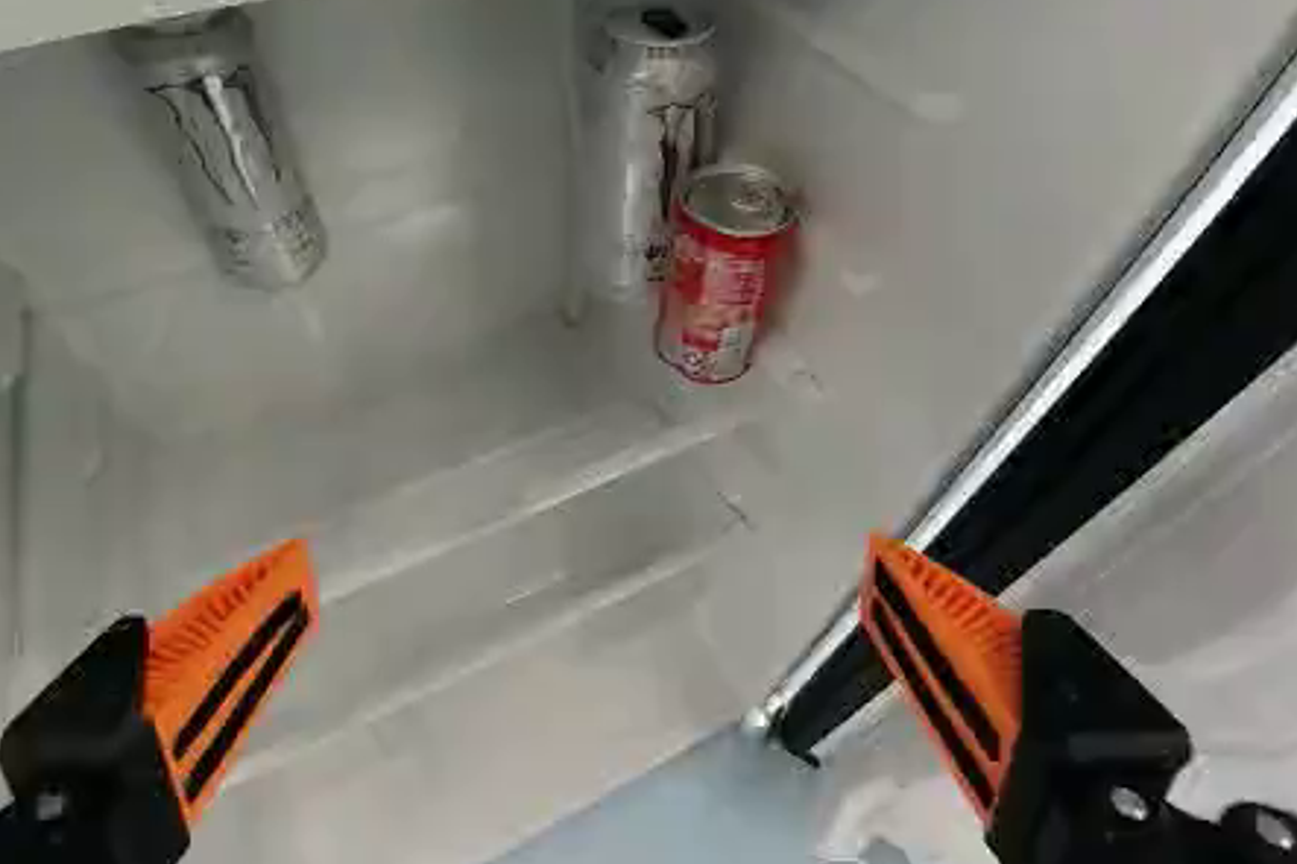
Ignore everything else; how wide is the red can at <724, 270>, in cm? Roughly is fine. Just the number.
5
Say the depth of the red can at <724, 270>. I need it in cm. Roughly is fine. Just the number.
32
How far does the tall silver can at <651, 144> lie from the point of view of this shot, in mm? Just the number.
330
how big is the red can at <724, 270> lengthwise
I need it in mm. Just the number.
111
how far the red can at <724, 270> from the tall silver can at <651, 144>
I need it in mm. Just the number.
71
